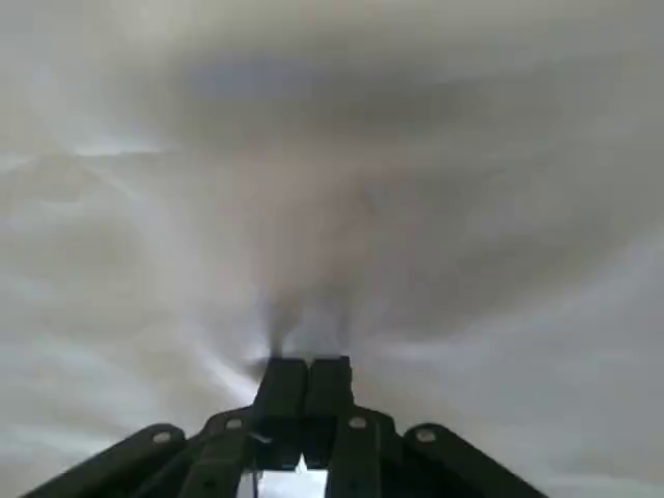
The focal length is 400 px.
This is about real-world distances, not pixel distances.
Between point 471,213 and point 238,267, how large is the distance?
7.5 cm

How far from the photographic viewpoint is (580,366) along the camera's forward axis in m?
0.144

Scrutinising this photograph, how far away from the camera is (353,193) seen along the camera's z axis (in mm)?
116

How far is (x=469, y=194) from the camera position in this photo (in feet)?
0.375

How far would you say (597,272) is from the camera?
124 millimetres

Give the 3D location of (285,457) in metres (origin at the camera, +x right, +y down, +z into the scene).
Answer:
(-0.014, 0.057, 0.112)

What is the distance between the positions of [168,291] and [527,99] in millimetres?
124

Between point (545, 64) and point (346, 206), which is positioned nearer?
point (545, 64)

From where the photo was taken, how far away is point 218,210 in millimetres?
121

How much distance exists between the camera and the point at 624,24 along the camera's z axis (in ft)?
0.304

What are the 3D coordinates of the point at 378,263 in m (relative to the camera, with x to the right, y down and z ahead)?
(0.014, 0.003, 0.127)

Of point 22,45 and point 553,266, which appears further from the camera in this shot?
point 553,266

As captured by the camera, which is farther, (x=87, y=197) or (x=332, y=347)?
(x=332, y=347)

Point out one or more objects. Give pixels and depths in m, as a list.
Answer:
- cloth [436,209]: 0.117 m

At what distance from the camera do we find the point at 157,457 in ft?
0.304

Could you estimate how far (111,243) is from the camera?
13.0 cm

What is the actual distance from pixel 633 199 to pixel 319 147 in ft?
0.294
